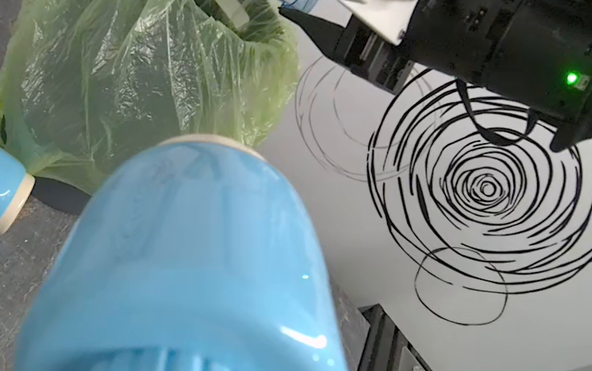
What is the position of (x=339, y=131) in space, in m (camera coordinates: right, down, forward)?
(0.060, -0.081, 0.797)

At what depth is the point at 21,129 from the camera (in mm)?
318

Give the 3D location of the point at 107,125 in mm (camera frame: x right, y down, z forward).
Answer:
(-130, -38, 314)

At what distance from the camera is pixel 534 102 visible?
1.009ft

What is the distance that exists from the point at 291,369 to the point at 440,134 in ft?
2.367

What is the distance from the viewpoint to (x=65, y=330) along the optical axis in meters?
0.066

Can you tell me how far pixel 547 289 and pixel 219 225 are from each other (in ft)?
2.595

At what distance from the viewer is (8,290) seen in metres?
0.359

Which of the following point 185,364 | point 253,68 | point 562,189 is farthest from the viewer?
point 562,189

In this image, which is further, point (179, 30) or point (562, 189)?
point (562, 189)

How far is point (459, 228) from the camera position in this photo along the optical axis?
79.3cm

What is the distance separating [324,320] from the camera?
0.269 ft

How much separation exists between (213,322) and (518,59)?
11.00 inches

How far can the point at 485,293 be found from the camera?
0.809m

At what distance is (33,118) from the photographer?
0.310 metres

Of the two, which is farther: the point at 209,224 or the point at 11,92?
the point at 11,92

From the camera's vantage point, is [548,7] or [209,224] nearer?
[209,224]

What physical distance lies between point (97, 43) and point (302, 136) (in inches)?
21.04

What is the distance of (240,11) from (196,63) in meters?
0.175

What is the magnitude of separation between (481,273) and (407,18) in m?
0.559

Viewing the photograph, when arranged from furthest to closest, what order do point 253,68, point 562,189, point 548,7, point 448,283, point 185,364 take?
point 448,283
point 562,189
point 253,68
point 548,7
point 185,364

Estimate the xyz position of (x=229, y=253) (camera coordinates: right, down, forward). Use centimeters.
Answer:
(-1.1, 1.0, 7.8)

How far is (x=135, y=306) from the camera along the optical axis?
0.221ft
